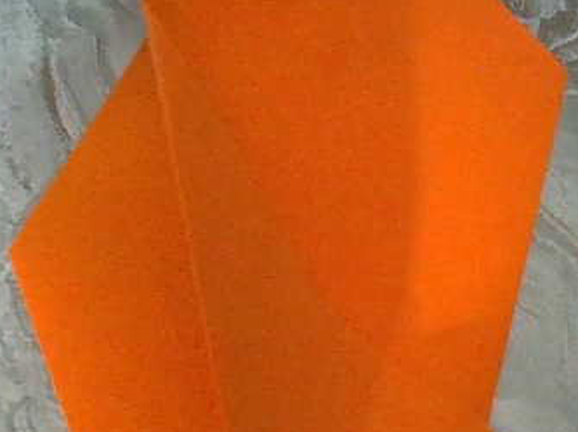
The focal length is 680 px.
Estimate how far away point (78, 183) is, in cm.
13.4
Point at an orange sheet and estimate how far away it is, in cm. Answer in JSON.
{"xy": [268, 262], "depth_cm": 11.7}
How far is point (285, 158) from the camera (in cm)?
12.1
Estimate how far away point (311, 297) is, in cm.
12.2
